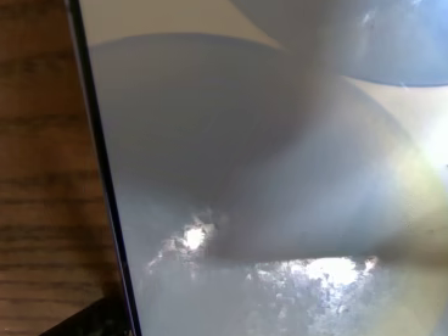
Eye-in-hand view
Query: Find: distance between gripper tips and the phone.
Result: approx. 0.059 m
